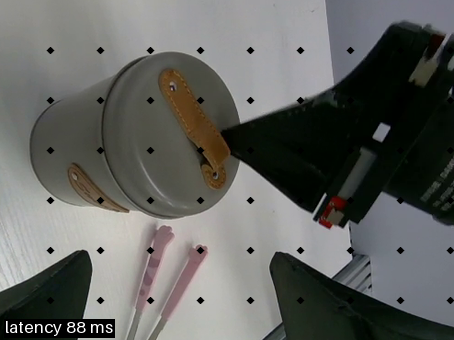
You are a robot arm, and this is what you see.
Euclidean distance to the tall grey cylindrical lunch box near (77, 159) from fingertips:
0.132 m
